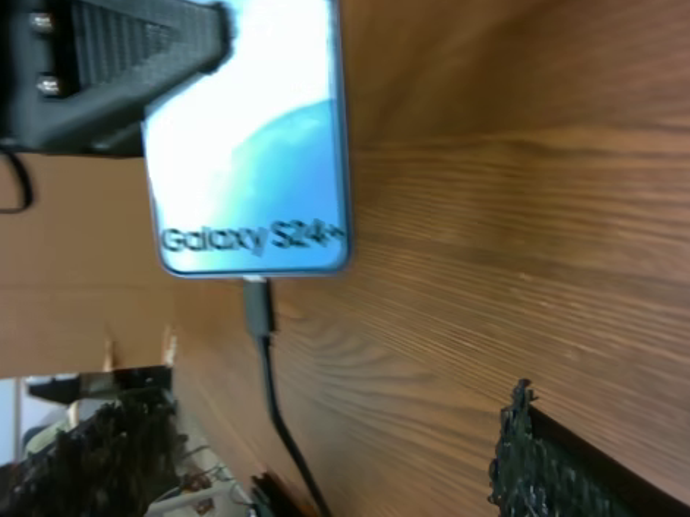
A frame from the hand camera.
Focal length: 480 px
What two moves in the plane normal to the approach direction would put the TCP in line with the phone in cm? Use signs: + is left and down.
(3.0, -4.1)
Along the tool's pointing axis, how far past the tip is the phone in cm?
9.3
